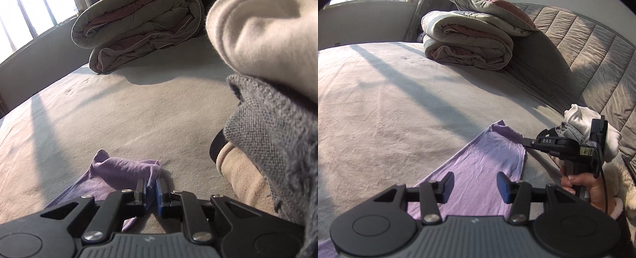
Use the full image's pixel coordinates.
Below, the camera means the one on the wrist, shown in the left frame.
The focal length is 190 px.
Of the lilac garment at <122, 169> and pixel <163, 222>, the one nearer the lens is pixel <163, 222>.
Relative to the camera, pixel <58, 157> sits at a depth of 27.3 cm.
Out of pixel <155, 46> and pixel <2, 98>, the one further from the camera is pixel <2, 98>.
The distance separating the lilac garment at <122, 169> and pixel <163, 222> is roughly 6.0 cm.
